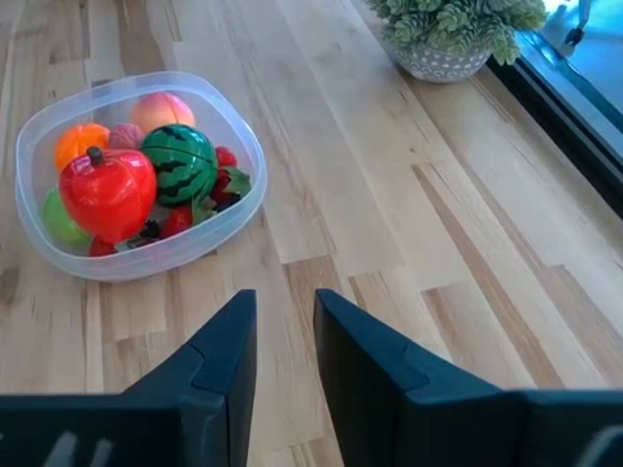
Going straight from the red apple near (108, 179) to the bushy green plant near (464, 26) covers 312 mm.
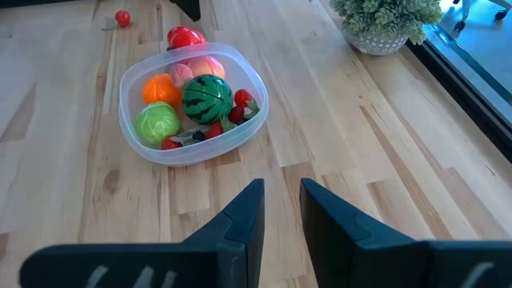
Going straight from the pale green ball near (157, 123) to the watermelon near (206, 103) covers 61 mm.
